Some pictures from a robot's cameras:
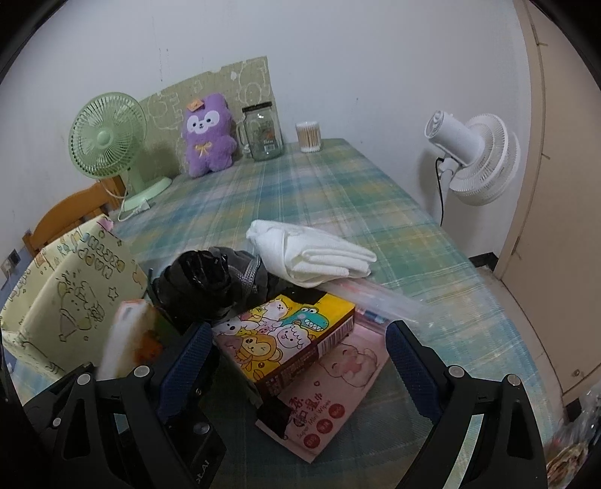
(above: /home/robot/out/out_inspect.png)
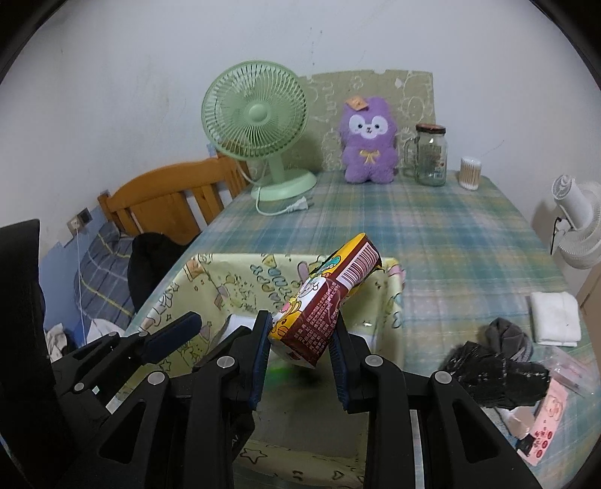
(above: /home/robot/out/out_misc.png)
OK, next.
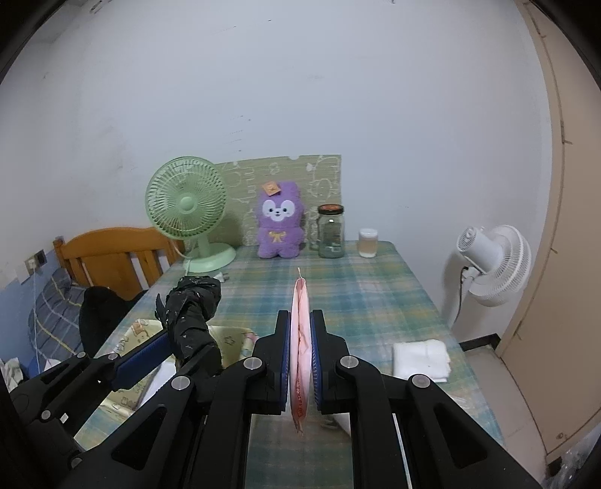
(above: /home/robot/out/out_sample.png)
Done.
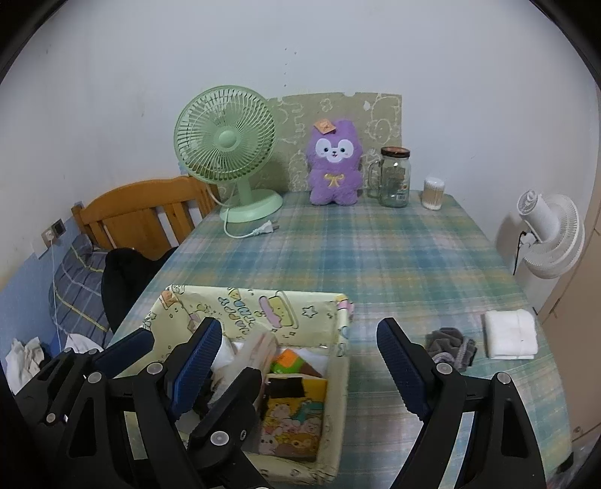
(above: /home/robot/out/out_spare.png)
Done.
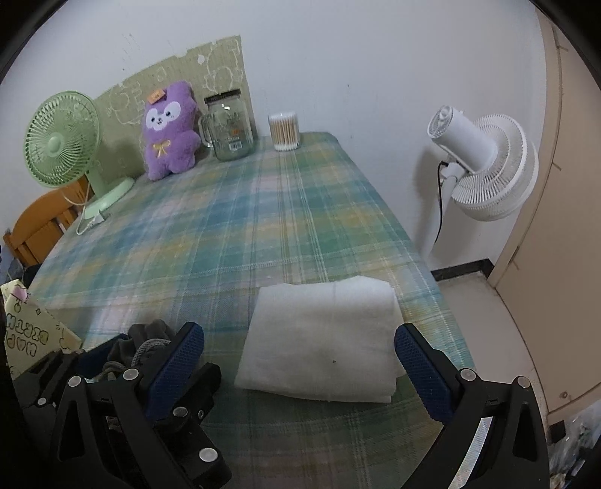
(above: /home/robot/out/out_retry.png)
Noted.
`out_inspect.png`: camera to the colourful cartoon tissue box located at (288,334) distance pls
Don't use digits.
five inches

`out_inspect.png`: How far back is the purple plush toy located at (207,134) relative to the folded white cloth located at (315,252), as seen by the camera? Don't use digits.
fourteen inches

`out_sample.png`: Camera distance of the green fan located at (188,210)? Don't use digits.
twenty inches

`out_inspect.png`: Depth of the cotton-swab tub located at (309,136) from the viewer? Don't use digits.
nineteen inches

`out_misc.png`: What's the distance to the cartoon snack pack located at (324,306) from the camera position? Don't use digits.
four inches

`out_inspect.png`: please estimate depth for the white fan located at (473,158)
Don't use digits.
seventeen inches

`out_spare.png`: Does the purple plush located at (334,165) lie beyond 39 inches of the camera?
no

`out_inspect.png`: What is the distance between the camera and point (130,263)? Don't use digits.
eight inches

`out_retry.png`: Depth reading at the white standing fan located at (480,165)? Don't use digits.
fourteen inches

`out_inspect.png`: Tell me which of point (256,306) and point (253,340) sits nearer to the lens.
point (253,340)

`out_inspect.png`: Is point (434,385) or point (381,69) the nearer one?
point (434,385)

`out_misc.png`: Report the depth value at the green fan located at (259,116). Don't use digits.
fifteen inches

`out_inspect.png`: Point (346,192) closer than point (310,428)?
no

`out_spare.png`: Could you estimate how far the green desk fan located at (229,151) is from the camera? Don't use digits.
sixteen inches

